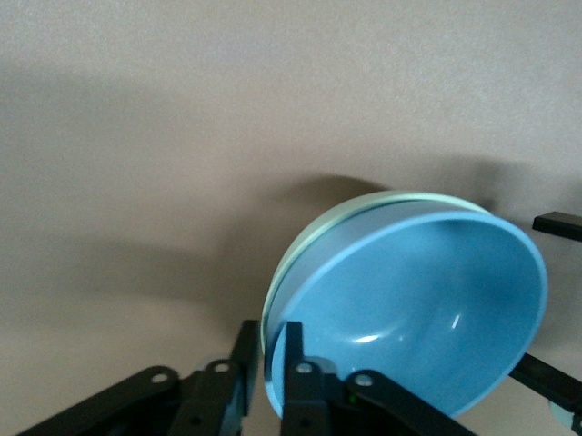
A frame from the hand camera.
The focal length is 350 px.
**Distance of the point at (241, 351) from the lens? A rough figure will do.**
13 centimetres

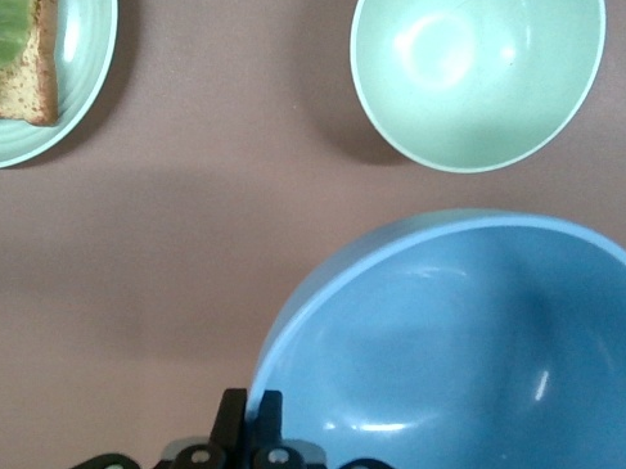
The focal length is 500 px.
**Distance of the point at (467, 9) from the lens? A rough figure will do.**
31 centimetres

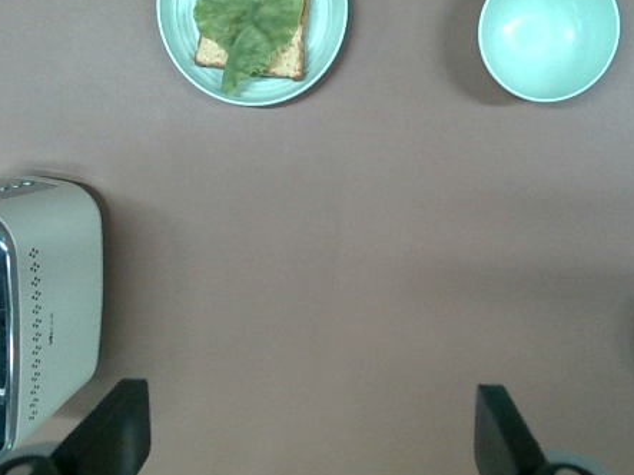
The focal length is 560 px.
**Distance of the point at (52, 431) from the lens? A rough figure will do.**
72 centimetres

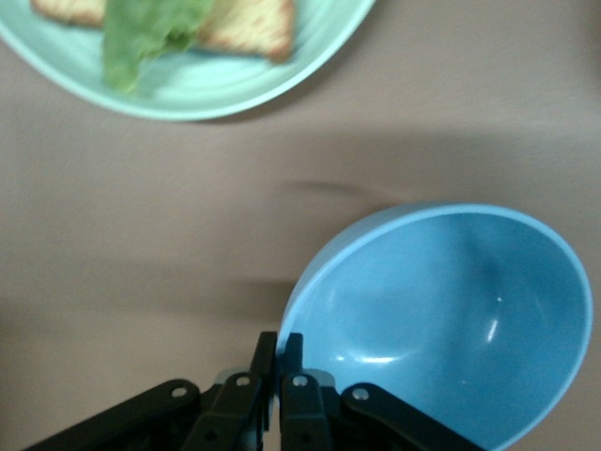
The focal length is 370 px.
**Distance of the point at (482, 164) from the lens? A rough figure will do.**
20 centimetres

